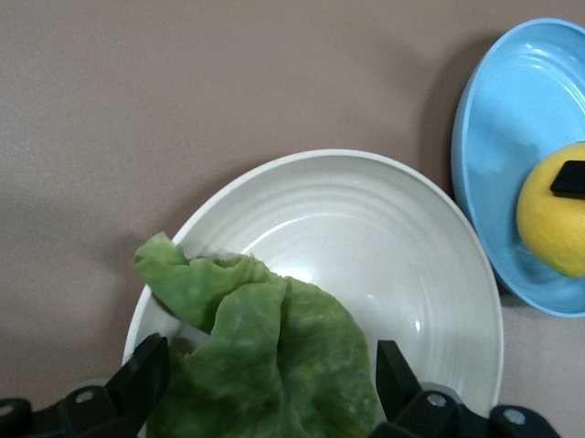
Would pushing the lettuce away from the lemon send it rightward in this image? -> No.
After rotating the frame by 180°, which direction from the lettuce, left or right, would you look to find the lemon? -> Left.
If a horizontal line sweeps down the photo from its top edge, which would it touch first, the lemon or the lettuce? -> The lemon.
